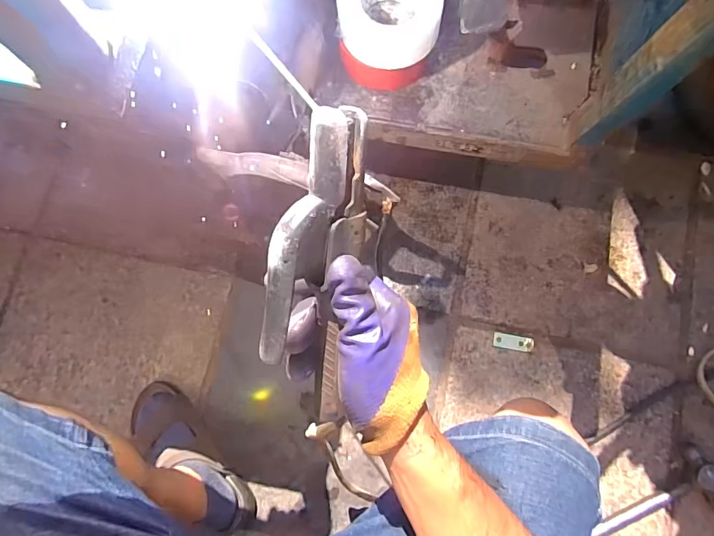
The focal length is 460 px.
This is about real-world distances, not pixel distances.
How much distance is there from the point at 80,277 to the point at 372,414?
0.790 metres

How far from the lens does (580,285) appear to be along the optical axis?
824 millimetres

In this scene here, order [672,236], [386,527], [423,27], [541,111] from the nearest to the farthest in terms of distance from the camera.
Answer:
[386,527] < [423,27] < [541,111] < [672,236]

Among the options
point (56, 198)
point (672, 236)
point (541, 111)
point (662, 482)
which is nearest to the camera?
point (541, 111)

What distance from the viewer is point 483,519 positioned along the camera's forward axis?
1.067ft

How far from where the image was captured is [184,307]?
870 mm

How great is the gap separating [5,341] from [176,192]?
1.326ft

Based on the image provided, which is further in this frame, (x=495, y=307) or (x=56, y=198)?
(x=56, y=198)

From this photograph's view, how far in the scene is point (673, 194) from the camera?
853 millimetres

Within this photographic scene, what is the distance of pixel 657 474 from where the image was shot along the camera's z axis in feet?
2.406

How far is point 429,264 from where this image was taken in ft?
2.772

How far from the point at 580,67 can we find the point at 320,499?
786 millimetres

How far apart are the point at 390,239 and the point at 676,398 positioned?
0.576 m

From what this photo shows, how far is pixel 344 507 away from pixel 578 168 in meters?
0.740

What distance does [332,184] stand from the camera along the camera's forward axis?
273 mm

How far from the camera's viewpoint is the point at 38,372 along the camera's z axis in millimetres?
849

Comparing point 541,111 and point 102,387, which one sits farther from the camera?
point 102,387

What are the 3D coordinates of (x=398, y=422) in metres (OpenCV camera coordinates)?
(0.029, 0.106, 0.310)

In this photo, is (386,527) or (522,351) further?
(522,351)

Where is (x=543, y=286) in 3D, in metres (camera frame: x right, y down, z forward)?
(0.351, 0.034, 0.830)

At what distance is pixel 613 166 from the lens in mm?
845

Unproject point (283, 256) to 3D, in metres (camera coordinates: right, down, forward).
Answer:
(-0.042, -0.006, 0.273)

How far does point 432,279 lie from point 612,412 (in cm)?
39.0
